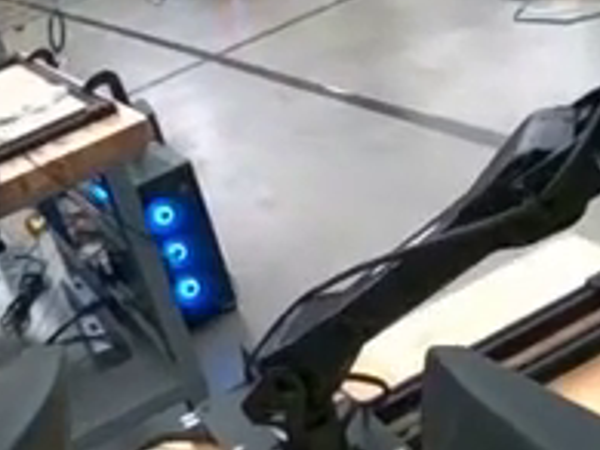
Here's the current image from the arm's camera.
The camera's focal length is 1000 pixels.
Q: From the camera, how far is point column 460, row 20? Tell me briefly.
A: Around 16.1 ft.
Q: Which sits closer to the camera, point column 63, row 248 or point column 460, row 53, in this frame? Tell me briefly.
A: That's point column 63, row 248.
Q: Given 1 ft, is point column 309, row 405 nearer the camera than that?
A: Nope
Q: Distance of point column 287, row 340 from the lens? Tell me briefly.
A: The camera is 2.6 ft from point column 287, row 340.
Q: For the log: distance between point column 112, row 383 and point column 63, row 248? Tell me briefly.
A: My estimate is 2.1 ft.
Q: Okay, point column 512, row 300 versus point column 112, row 383: which one's closer to the camera? Tell me briefly.
A: Point column 512, row 300.
